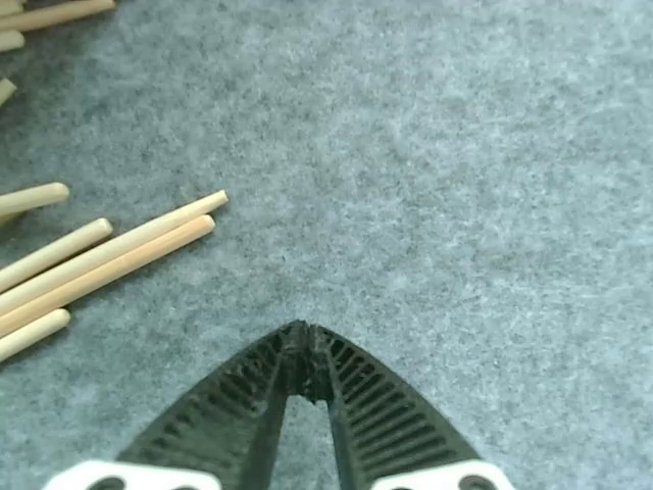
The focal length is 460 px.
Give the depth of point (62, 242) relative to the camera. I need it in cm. 13.8 cm
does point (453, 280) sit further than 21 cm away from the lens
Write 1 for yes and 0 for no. 0
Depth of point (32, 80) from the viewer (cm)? 15.2 cm
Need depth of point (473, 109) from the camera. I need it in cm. 14.9 cm
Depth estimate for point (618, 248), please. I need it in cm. 14.1 cm
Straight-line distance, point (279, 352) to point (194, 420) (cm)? 2.7 cm
